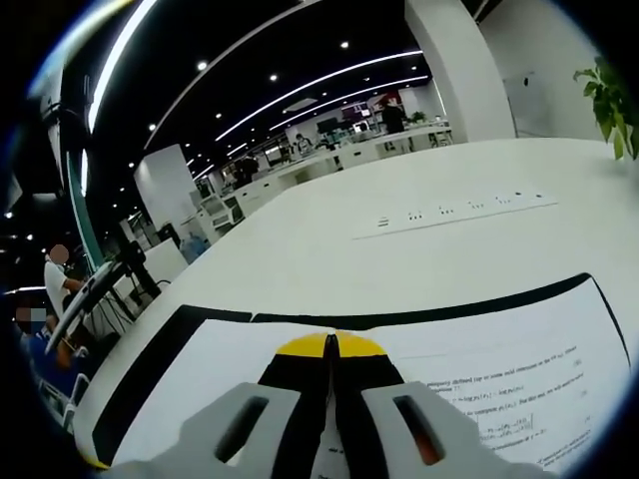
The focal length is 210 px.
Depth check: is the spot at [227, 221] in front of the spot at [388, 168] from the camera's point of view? no
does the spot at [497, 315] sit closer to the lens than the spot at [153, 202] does yes
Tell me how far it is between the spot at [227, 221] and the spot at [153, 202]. That's roughly 2145 mm.
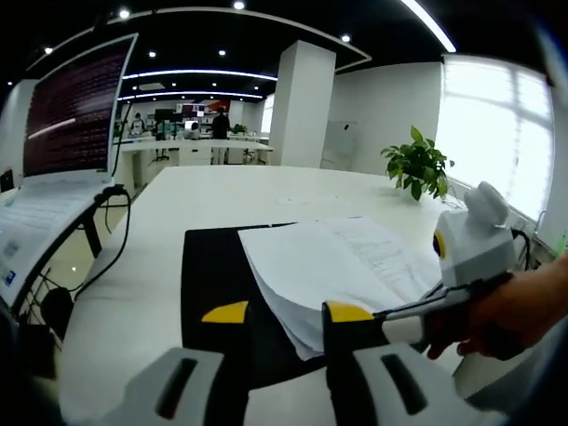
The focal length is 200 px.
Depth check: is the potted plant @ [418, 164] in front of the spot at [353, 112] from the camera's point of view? yes
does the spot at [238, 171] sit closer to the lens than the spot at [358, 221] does no
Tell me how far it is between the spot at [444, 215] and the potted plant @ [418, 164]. That's roughly 863 mm.
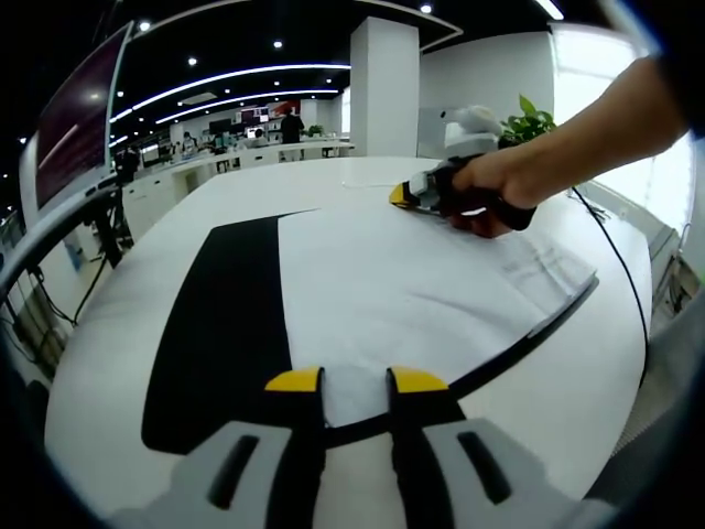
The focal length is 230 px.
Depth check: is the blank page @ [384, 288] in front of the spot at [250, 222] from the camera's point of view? yes
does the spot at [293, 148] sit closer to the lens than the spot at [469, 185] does no
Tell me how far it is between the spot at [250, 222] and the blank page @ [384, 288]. That's roughly 242 mm.
